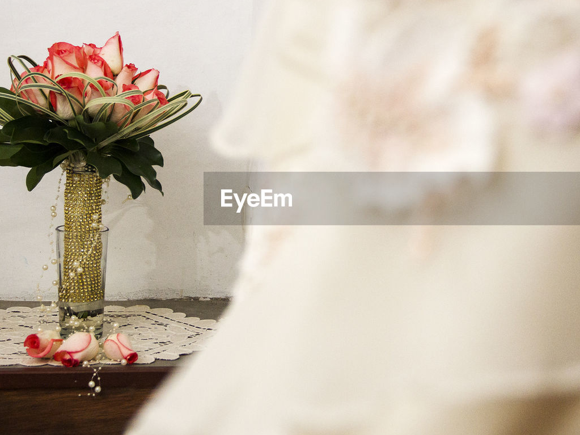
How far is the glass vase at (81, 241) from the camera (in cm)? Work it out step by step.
Opposite edges: (83, 164), (78, 331)
True span ≈ 28.9 cm
Span in pixels = √((83 - 78)² + (331 - 164)²) = 167 px
Focal length ≈ 540 px
Depth = focal length × true span / span in pixels = 540 × 28.9 / 167 = 93.4 cm
